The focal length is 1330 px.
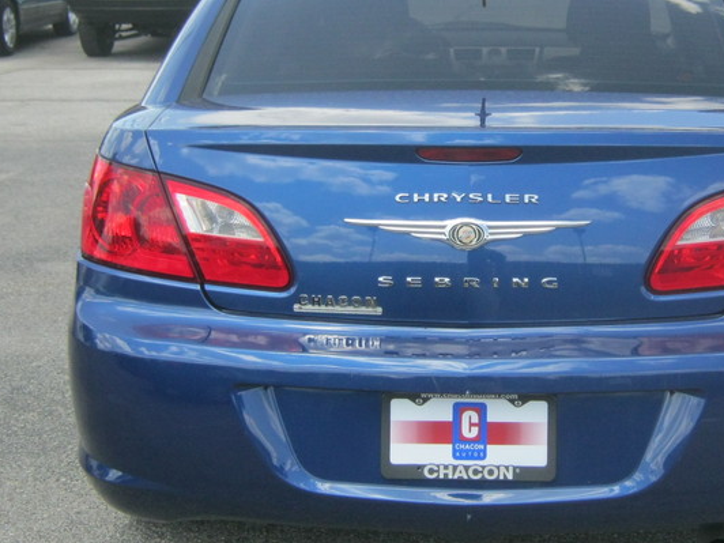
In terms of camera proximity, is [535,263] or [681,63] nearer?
[535,263]

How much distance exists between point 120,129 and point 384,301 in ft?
2.50

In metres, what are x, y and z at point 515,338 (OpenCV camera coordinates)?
(0.30, 0.13, 2.59)

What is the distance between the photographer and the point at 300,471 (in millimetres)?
2690

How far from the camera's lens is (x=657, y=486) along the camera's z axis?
8.59 ft

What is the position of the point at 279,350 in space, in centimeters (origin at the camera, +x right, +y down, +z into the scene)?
(-16, 16, 265)

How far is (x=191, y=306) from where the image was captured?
109 inches

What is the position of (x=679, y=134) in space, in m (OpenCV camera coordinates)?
(0.64, -0.28, 2.65)

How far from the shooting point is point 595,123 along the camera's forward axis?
2.70 metres

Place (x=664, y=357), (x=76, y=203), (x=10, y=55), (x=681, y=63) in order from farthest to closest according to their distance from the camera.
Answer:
(x=10, y=55) → (x=76, y=203) → (x=681, y=63) → (x=664, y=357)

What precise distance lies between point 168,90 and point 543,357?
1.15 metres

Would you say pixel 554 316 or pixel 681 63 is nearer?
pixel 554 316

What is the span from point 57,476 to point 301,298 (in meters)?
1.48

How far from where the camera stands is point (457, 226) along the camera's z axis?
2.59 metres

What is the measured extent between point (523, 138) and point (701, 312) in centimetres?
50

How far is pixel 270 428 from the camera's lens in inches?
106

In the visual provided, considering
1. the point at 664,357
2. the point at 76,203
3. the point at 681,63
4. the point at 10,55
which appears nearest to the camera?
the point at 664,357

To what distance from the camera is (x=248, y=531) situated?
345 cm

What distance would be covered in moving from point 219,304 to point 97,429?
41cm

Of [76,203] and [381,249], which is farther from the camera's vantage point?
[76,203]

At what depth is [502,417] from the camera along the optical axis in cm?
261

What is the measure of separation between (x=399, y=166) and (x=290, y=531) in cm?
121

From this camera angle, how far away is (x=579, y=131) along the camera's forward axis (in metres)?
2.66
